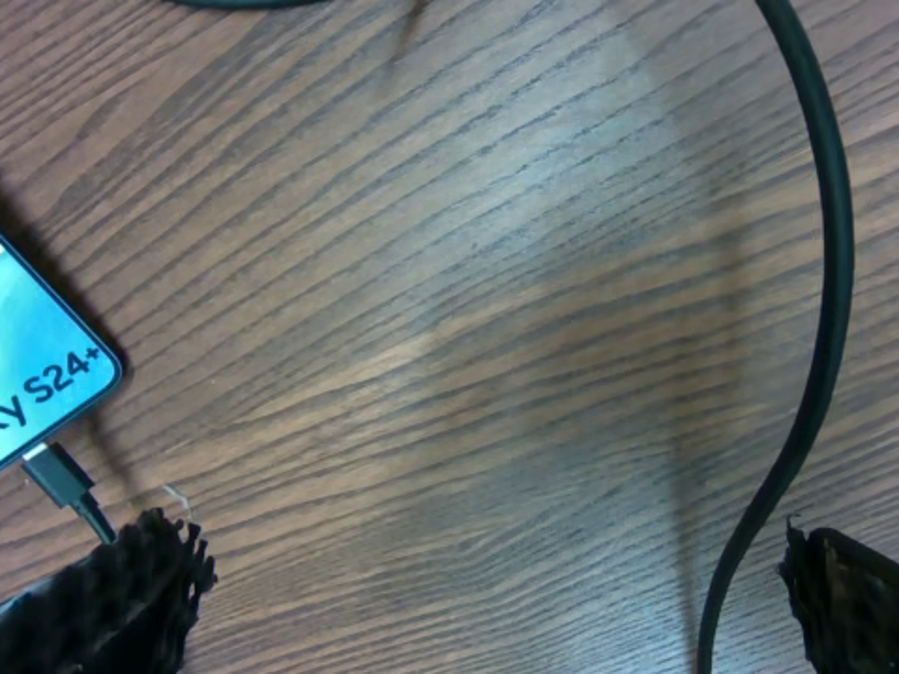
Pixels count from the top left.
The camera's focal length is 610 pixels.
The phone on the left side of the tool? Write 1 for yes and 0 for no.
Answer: 1
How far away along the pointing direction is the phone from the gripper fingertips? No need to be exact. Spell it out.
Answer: twelve centimetres
